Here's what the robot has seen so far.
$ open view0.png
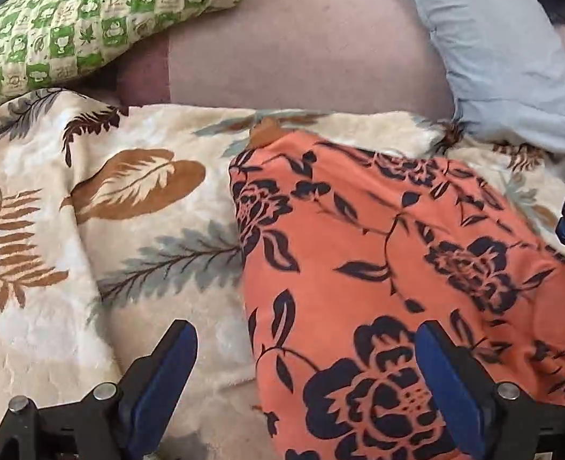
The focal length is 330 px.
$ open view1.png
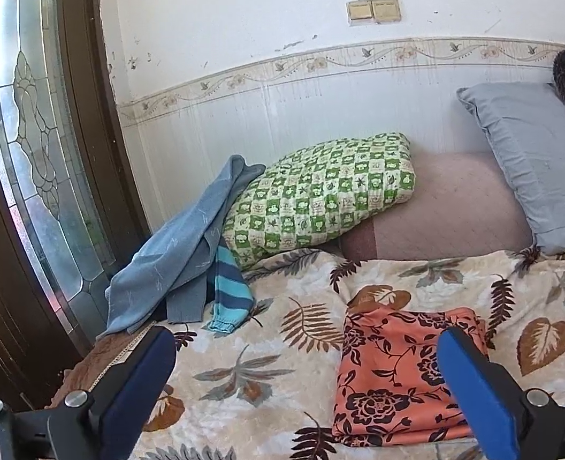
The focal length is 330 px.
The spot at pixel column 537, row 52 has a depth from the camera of 74.1 cm.
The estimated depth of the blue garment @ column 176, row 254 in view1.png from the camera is 73.2 cm.
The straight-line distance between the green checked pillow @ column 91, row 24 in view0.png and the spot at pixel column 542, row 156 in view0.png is 70.8 cm.
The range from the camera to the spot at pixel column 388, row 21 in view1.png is 87.4 cm.
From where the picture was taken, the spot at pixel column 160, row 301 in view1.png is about 71.9 cm away.
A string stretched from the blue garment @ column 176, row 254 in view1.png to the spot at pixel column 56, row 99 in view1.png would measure 77.9 cm.
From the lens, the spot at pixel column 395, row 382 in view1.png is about 41.5 cm away.
